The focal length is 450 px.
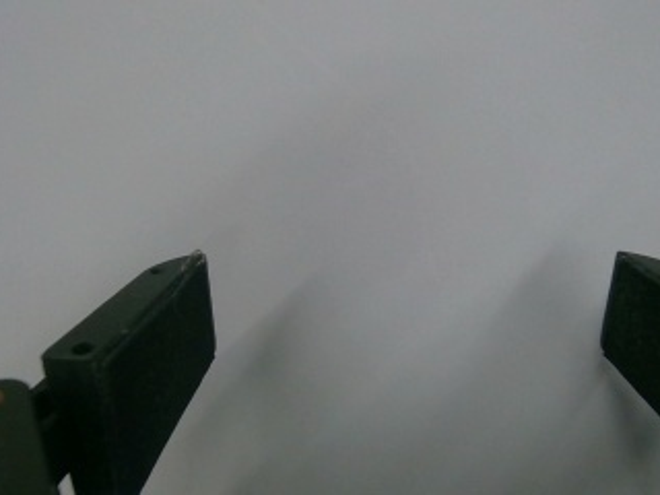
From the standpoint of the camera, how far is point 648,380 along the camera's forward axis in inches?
2.82

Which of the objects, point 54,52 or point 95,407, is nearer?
point 95,407

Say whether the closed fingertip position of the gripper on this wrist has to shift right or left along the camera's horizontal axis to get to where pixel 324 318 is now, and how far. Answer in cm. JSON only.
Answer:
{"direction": "left", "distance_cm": 1.8}

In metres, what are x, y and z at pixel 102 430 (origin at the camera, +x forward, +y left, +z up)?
(0.063, 0.031, -0.025)

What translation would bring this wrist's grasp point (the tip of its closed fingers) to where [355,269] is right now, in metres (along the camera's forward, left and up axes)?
(0.007, 0.010, 0.002)

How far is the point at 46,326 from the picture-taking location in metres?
0.133

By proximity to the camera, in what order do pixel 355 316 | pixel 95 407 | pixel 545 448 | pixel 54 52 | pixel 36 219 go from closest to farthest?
pixel 95 407 < pixel 545 448 < pixel 355 316 < pixel 36 219 < pixel 54 52

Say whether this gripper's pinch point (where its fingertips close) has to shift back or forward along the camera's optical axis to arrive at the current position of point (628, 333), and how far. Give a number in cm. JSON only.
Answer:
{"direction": "back", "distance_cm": 3.6}

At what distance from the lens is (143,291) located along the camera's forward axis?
0.080 m

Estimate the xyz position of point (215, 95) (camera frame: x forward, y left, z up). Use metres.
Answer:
(0.156, 0.039, 0.052)

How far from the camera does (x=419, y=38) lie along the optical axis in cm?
14.7

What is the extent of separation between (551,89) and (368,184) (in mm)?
62

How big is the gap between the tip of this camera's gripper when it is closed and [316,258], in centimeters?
2.3

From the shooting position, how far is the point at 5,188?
160mm

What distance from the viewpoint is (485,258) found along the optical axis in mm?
112

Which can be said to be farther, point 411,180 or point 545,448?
point 411,180

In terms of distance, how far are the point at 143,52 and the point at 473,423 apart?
171mm

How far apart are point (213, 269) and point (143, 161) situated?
0.163 feet

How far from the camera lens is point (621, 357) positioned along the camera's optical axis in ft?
0.263

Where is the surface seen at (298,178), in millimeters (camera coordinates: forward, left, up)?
(135, 9, 21)

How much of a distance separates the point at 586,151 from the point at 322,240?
7.6 centimetres

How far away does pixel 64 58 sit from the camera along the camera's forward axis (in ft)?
0.597

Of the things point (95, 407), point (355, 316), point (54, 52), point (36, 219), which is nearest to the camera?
point (95, 407)

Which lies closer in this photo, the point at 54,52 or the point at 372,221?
the point at 372,221

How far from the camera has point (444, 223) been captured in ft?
0.389

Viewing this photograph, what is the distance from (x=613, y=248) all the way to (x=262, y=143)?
10.4 centimetres
